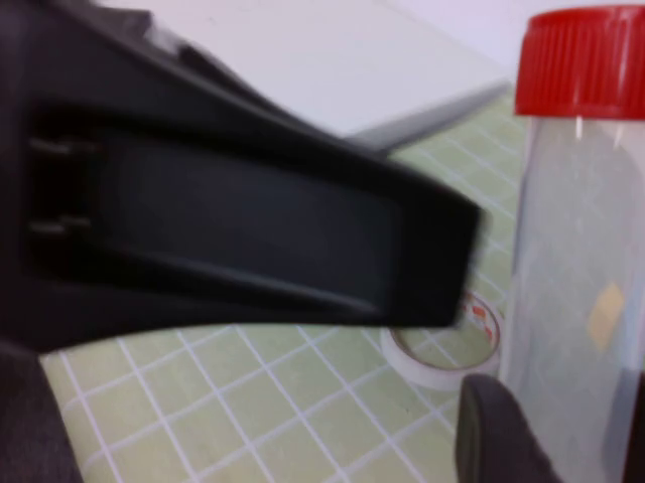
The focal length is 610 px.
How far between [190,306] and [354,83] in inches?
27.31

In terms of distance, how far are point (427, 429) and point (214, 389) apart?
0.508ft

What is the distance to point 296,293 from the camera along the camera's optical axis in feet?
0.37

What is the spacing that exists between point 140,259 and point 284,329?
1.261 feet

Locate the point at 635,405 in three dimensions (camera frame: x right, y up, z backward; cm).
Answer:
(5.7, -2.8, -10.8)

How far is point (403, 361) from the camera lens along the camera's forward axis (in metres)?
0.45

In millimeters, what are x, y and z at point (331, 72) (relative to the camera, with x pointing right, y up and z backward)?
(22, 225, -781)

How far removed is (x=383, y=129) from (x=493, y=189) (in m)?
0.15

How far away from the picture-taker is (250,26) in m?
0.86

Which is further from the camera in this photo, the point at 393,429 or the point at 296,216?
the point at 393,429

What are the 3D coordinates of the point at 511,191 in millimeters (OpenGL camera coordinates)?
(200, 58, -619)

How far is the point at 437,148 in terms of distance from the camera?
0.67 meters

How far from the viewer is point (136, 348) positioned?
1.551 ft

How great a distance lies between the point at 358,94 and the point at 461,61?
164 millimetres

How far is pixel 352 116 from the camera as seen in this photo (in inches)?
27.89

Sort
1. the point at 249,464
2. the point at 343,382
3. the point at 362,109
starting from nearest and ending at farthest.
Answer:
the point at 249,464
the point at 343,382
the point at 362,109

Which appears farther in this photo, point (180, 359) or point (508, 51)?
point (508, 51)

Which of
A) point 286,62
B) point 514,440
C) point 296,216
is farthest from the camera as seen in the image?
point 286,62

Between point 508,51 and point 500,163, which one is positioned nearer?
point 500,163

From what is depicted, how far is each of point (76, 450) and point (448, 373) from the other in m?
0.26

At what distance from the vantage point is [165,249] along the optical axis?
10.9cm

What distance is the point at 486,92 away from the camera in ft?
2.52

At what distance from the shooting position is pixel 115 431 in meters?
0.42
